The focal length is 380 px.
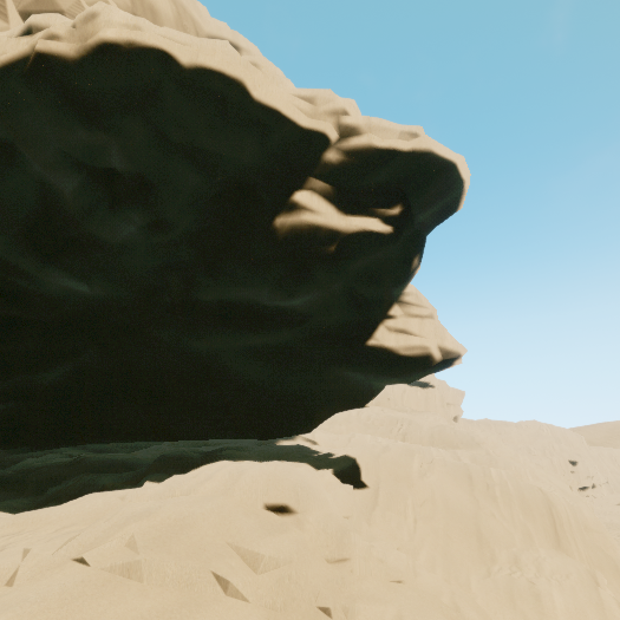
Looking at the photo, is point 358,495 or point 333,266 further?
point 358,495

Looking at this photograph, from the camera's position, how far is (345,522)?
6978 millimetres

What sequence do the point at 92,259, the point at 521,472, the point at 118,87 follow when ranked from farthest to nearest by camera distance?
the point at 521,472 → the point at 92,259 → the point at 118,87

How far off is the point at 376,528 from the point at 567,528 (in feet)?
31.1

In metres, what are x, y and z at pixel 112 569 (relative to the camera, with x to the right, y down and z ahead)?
(-2.20, 2.92, 4.19)

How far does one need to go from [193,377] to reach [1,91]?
7067mm

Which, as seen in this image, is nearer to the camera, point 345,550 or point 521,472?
point 345,550

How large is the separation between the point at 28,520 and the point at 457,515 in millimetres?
11027

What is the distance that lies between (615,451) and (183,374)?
9593 centimetres

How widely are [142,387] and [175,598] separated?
734cm

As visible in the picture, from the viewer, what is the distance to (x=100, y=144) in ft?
25.4

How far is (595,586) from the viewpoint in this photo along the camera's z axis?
8886 mm

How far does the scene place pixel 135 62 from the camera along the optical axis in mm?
7000

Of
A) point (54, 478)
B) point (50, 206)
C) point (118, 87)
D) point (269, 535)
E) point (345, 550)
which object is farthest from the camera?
point (54, 478)

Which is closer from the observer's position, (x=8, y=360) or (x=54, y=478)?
(x=8, y=360)

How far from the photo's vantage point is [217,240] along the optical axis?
8.78 m

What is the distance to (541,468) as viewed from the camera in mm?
24730

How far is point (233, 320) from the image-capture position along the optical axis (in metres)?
9.67

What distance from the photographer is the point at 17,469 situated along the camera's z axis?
13.4 metres

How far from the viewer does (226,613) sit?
4.25m

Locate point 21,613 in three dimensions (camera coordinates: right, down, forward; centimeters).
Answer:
(-254, 269, 332)

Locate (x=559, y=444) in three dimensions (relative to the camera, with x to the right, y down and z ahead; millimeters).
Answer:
(42105, 22685, 60221)

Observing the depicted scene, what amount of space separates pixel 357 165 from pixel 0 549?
348 inches
